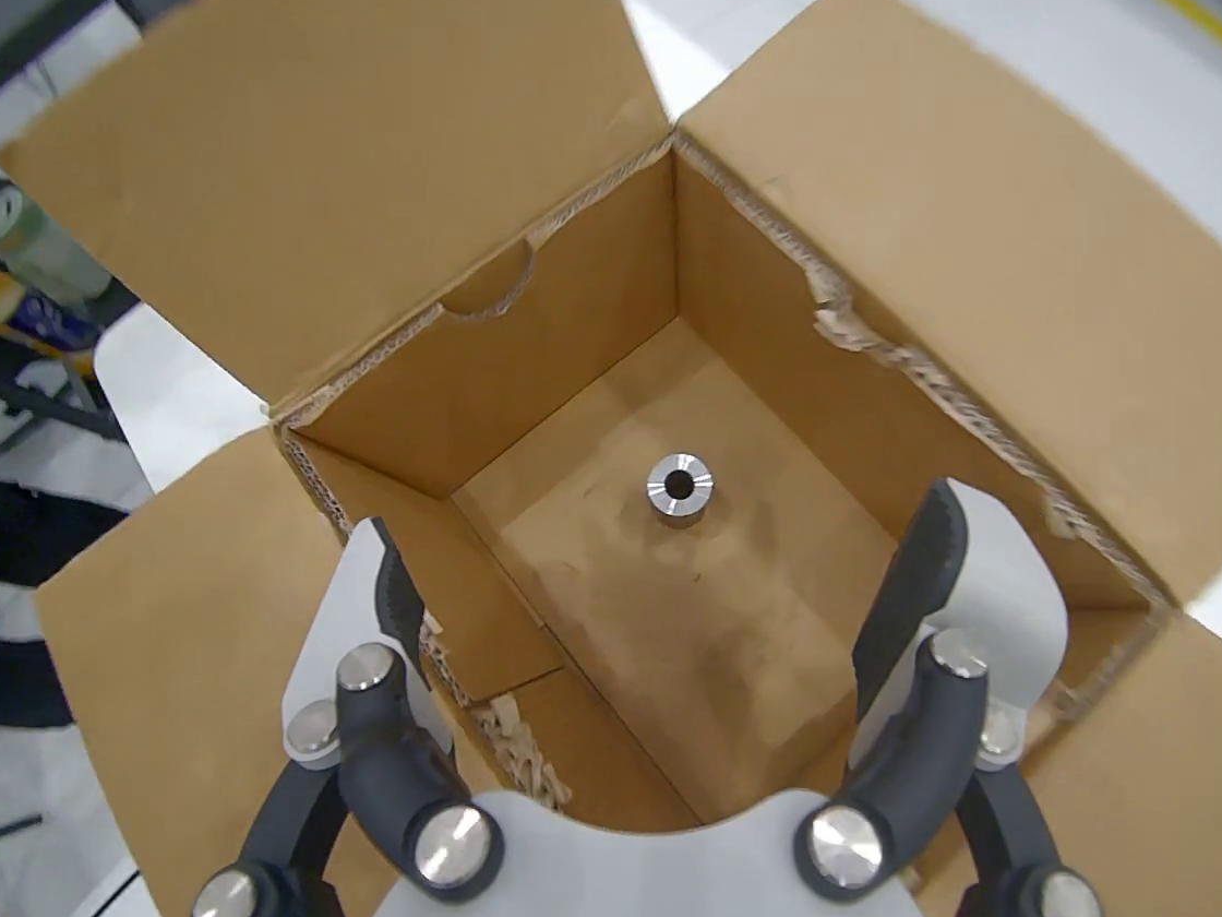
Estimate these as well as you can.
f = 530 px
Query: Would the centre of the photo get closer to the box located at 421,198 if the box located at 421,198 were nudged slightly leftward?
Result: no
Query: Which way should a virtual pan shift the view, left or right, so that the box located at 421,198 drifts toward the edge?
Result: right
